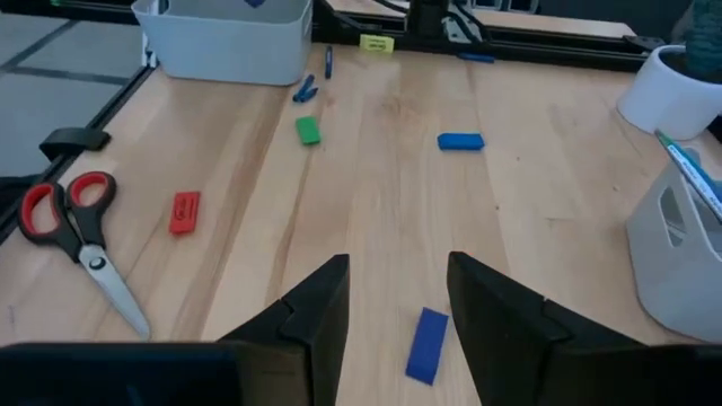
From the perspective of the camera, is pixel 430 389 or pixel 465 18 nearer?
pixel 430 389

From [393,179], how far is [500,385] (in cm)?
30.1

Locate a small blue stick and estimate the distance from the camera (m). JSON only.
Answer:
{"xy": [305, 91], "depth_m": 0.452}

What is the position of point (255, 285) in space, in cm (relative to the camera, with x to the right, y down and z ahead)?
(-8.4, 6.3, 28.4)

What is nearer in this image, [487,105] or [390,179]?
[390,179]

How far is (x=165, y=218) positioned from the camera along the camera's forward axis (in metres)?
0.321

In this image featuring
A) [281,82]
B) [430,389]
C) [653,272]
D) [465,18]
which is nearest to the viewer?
[430,389]

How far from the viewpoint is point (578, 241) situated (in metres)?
0.330

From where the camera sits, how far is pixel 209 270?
0.290 meters

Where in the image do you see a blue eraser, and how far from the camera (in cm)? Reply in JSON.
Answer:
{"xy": [429, 345], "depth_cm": 25.6}

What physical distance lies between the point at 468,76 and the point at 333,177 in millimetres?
274

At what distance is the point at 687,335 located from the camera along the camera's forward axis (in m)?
0.275

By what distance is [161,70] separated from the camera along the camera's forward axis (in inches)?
18.64

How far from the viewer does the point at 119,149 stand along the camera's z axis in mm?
374

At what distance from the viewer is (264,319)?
65 millimetres

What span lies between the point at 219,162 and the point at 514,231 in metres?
0.295

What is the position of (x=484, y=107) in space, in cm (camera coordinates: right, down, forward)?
(15.4, -12.3, 46.1)

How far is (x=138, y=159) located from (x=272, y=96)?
0.167 metres

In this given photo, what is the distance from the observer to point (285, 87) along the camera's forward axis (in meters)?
0.464
